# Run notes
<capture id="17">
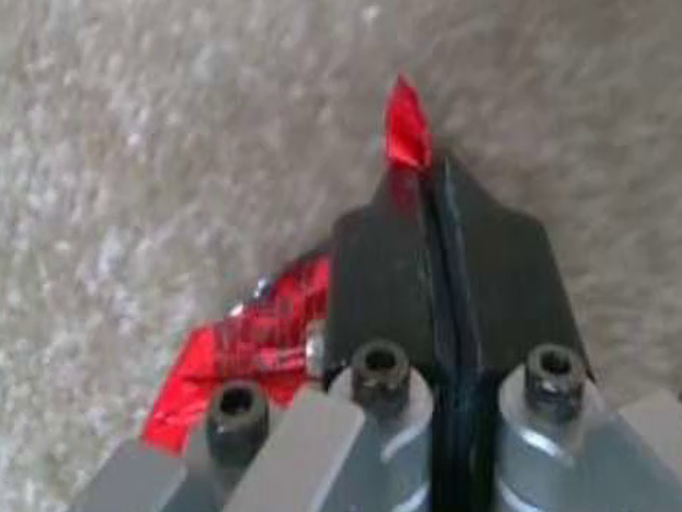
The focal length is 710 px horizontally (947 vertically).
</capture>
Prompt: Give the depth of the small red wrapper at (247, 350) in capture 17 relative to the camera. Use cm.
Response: 14.1

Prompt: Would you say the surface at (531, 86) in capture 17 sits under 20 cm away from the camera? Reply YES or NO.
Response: YES

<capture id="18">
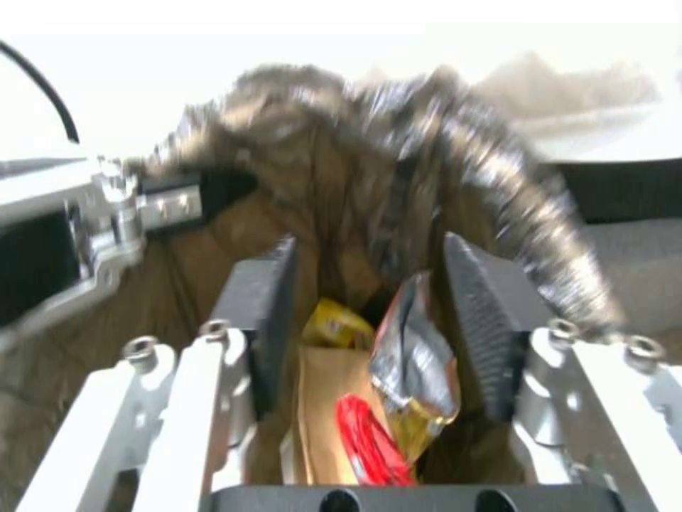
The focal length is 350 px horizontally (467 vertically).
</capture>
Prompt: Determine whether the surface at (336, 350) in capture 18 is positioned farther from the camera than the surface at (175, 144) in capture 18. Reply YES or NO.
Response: YES

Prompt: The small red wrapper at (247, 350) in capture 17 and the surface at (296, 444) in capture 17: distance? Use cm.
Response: 6.2

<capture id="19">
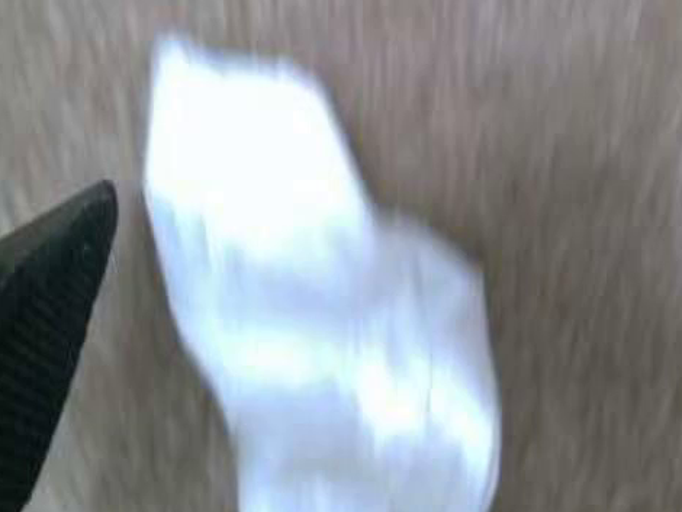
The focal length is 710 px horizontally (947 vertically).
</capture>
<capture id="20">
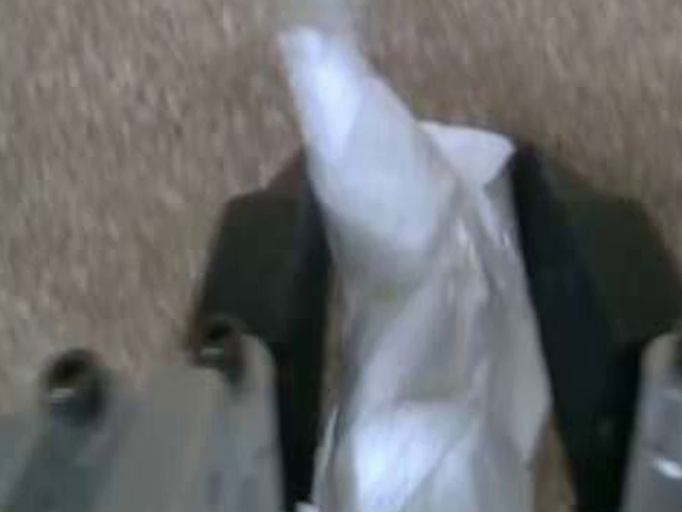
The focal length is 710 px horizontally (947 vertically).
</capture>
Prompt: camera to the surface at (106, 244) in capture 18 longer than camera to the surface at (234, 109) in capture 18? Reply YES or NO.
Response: NO

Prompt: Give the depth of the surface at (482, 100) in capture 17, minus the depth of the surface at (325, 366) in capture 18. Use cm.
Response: -12.2

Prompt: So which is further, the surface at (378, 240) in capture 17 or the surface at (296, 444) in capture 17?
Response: surface at (378, 240) in capture 17

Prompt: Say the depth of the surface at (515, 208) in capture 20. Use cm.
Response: 13.8

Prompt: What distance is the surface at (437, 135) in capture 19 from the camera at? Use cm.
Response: 17.7

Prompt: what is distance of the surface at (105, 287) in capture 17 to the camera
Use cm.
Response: 15.0

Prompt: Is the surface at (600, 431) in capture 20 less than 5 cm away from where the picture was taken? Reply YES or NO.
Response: NO

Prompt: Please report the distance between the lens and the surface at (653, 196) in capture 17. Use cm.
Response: 14.5

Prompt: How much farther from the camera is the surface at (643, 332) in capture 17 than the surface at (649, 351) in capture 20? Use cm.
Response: 5.7

